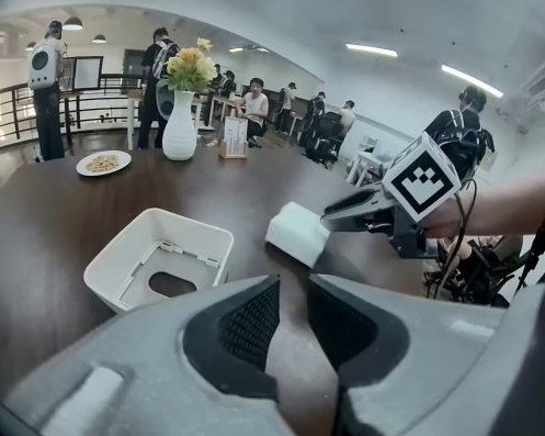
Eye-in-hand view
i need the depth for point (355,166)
189.3 cm
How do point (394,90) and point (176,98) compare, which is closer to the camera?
Point (176,98)
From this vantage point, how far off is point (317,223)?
29.2 cm
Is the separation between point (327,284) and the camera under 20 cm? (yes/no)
Yes
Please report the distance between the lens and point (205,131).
317.0 cm
